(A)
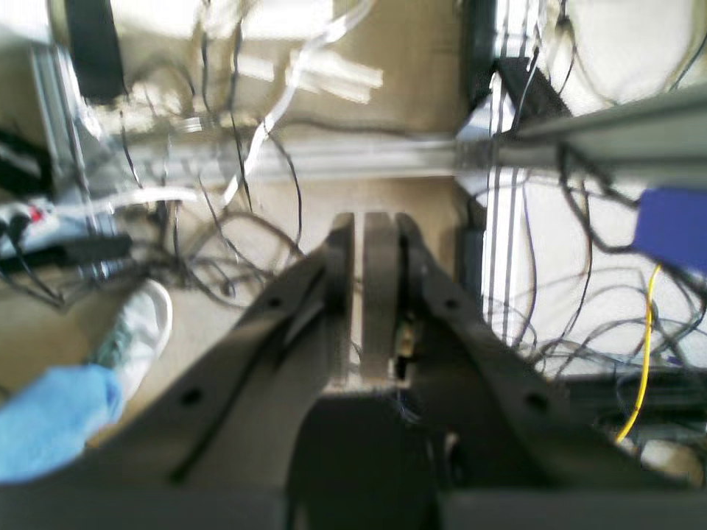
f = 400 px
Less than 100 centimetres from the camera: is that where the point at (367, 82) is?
Yes.
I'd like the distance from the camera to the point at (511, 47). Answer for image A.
57 centimetres.
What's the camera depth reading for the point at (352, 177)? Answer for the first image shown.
67 centimetres.
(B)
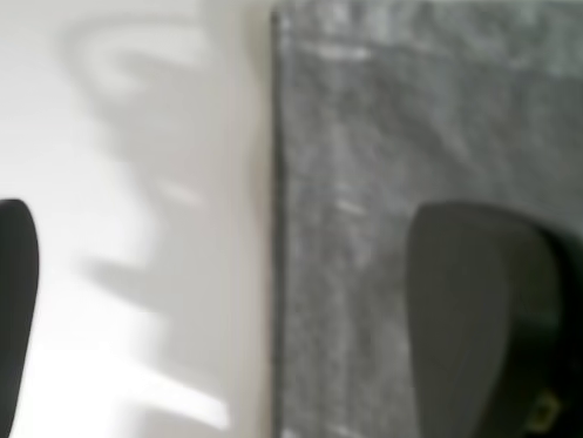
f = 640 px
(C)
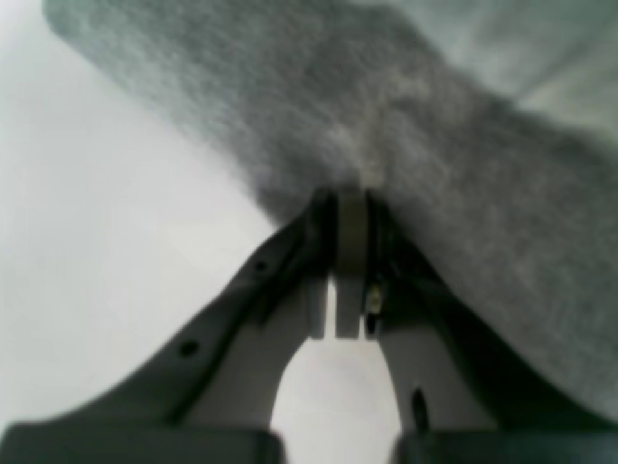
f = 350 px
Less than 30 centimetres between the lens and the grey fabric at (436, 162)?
Yes.
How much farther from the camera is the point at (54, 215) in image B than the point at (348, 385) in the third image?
11 centimetres.
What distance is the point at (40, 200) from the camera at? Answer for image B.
23 centimetres.
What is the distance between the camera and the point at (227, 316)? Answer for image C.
7 centimetres.
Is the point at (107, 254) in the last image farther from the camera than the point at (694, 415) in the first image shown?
No.
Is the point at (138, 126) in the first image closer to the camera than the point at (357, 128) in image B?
No.
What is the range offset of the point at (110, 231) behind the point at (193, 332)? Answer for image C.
6 centimetres.
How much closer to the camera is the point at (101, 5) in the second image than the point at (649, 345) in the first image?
46 centimetres.
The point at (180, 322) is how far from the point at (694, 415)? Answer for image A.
101 centimetres.
